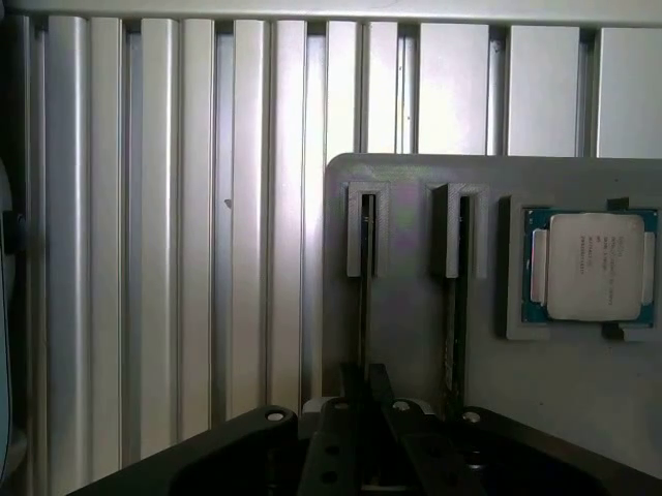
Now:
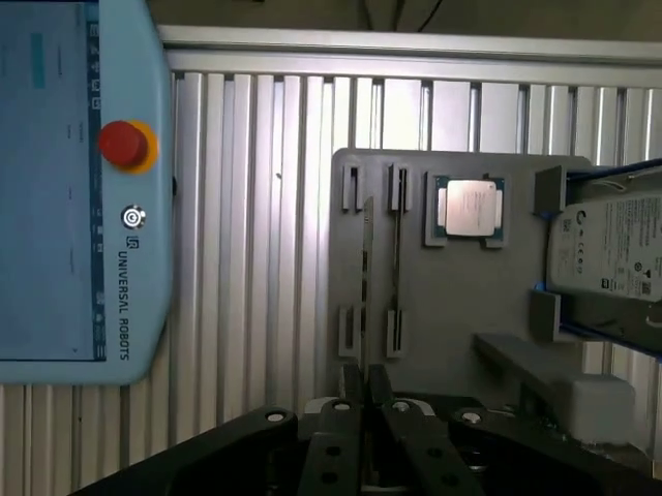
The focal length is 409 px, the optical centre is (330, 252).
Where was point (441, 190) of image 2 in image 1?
[536, 234]
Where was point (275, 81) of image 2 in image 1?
[219, 30]
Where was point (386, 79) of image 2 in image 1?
[423, 23]
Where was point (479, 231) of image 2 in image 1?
[611, 313]
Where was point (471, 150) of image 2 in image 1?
[581, 151]
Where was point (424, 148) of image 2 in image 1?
[493, 147]
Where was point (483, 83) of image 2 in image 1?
[604, 28]
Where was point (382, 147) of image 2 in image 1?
[417, 148]
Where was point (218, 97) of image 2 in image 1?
[113, 60]
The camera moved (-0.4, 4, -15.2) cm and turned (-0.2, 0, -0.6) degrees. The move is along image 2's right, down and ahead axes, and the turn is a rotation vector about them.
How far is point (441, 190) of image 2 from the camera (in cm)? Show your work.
Match in image 1: (536, 234)
Lens distortion: small
Without the rotation = (536, 234) rotated by (0.2, 0, 0.6) degrees = (536, 235)
Disparity in x = 536 - 441 = 95 px
Pixels from centre = 536 - 330 = 206 px
Depth = (focal length * move right - pixels from centre * move ahead) / disparity = (409 * (-0.4) - 206 * (-15.2)) / 95 = (-163.6 - (-3131.2)) / 95 = 2967.6 / 95 = 31.2 cm
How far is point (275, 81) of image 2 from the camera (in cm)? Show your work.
Match in image 1: (219, 30)
Lens distortion: small
Without the rotation = (219, 30) rotated by (0.2, 0, 0.6) degrees = (221, 27)
Disparity in x = 221 - 275 = -54 px
Pixels from centre = 221 - 330 = -109 px
Depth = (focal length * move right - pixels from centre * move ahead) / disparity = (409 * (-0.4) - (-109) * (-15.2)) / (-54) = (-163.6 - 1656.8) / (-54) = -1820.4 / (-54) = 33.7 cm
